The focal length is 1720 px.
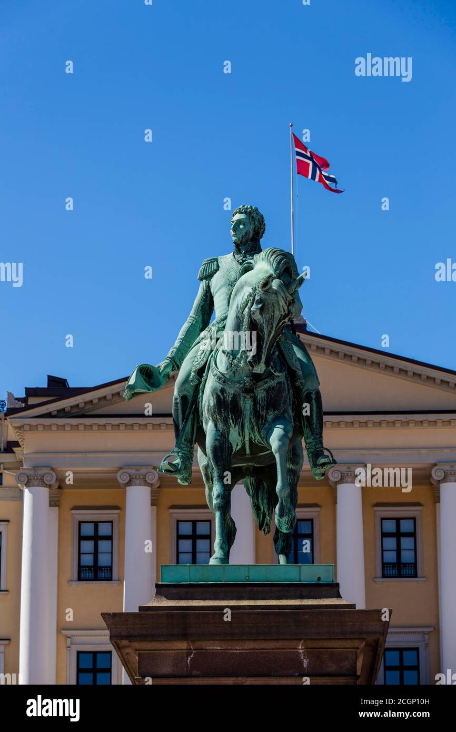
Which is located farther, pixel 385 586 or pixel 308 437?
pixel 385 586

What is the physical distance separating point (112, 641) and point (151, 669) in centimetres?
38

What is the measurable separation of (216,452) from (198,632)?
81.6 inches

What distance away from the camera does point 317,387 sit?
1530 centimetres

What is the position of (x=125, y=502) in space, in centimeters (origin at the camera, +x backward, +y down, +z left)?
(-6291, 498, 376)

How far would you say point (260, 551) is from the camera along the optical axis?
61094mm

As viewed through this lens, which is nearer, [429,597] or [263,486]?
[263,486]

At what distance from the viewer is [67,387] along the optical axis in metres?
67.2

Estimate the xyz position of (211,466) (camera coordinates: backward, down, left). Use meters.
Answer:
(-15.01, 0.88, 0.14)

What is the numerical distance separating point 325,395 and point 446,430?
14.7 feet

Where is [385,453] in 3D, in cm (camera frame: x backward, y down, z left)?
(-6141, 313, -561)

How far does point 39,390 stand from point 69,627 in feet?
29.6

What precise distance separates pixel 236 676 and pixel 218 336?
3.33m

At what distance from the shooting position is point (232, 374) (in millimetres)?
14859

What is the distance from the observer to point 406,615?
61.5 metres

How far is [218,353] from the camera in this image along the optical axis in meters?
15.0

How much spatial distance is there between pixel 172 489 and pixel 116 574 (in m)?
3.74

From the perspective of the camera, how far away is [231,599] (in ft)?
45.0

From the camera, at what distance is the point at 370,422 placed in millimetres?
61125

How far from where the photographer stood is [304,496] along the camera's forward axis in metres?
63.3
